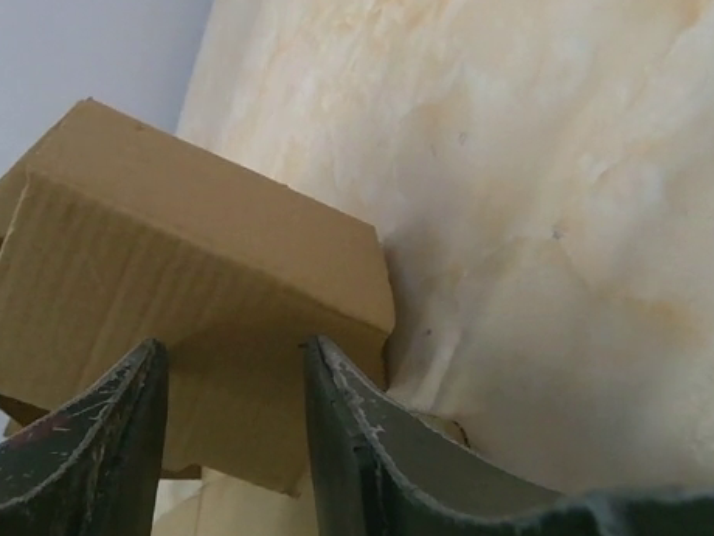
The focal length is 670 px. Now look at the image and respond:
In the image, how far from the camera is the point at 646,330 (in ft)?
0.378

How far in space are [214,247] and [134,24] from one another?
2.226ft

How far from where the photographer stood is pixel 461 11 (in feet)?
0.642

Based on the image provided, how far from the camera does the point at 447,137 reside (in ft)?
0.612

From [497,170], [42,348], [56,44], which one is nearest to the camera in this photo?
[42,348]

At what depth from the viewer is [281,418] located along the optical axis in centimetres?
16.5

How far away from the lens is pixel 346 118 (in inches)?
10.15

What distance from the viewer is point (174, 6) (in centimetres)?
72.9

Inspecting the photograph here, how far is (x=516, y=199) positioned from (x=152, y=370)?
3.38 inches

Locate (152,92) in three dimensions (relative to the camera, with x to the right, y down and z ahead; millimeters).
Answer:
(-241, -207, 761)

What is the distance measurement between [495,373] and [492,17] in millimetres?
93

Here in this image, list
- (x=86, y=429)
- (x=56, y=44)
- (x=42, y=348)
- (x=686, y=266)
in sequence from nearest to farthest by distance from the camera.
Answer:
1. (x=86, y=429)
2. (x=686, y=266)
3. (x=42, y=348)
4. (x=56, y=44)

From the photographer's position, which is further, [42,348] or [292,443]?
[292,443]

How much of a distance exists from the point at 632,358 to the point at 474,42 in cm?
10.2

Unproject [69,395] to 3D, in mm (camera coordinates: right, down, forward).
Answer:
(-66, 29, 146)

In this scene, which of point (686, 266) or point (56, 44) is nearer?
point (686, 266)

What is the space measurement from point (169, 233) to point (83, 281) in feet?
0.072

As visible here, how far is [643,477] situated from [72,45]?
76.2 centimetres

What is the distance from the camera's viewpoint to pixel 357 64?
0.262 m

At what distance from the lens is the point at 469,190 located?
0.171 meters

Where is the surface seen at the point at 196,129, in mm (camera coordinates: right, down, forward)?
(-153, -131, 618)

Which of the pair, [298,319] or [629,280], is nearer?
[629,280]

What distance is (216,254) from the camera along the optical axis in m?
0.143
